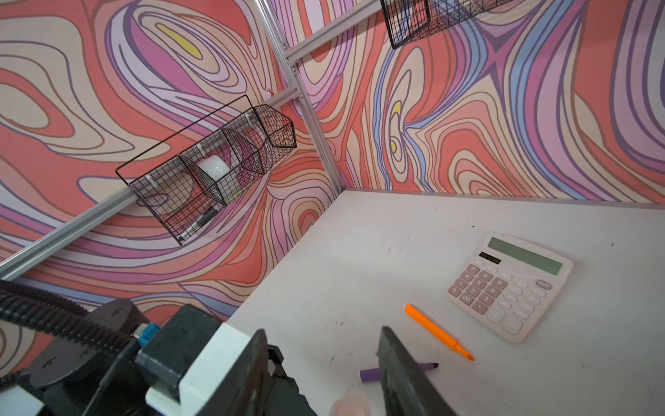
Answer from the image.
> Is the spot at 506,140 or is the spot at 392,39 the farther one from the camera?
the spot at 506,140
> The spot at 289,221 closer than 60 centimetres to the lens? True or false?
false
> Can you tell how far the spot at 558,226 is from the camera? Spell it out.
forty-three centimetres
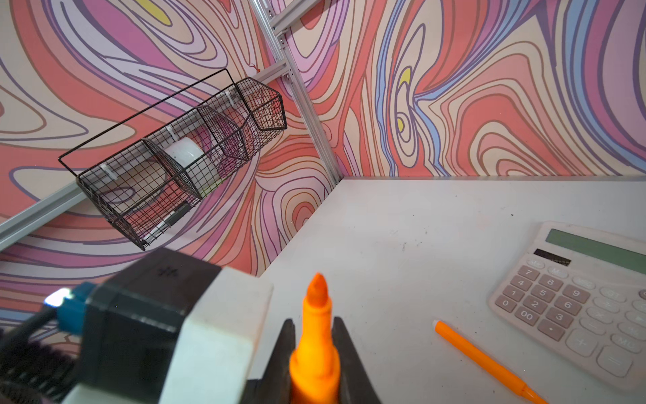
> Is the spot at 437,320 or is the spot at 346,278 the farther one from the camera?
the spot at 346,278
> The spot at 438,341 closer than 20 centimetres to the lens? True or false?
false
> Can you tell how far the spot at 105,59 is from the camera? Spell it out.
forty-two centimetres
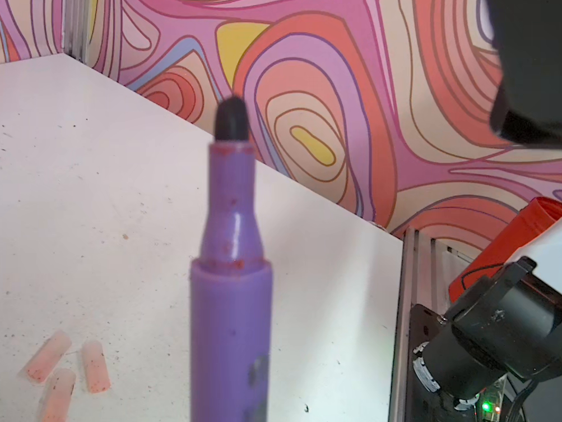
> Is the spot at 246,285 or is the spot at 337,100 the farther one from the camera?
the spot at 337,100
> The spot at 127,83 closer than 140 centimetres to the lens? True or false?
true
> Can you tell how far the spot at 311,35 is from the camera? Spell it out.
sixty-three centimetres
